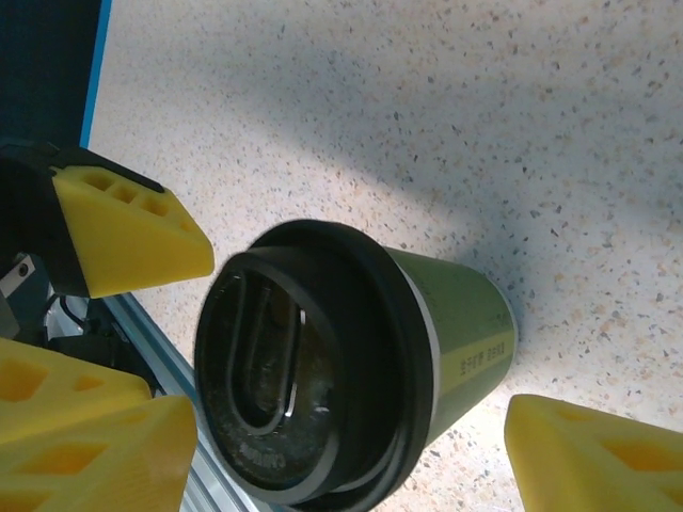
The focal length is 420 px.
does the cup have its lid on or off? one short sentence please the cup has its lid on.
What is the distance between pixel <336, 255> and the coffee seen at <352, 373>, measured point to point? Answer in millimeters. Digits only. 32
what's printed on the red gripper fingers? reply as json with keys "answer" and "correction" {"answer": null, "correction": "the gripper fingers are yellow, not red, and no printing is visible on them"}
distance from camera to the coffee seen at <352, 373>? Answer in millimeters. Digits only. 93
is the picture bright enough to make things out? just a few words yes, bright enough
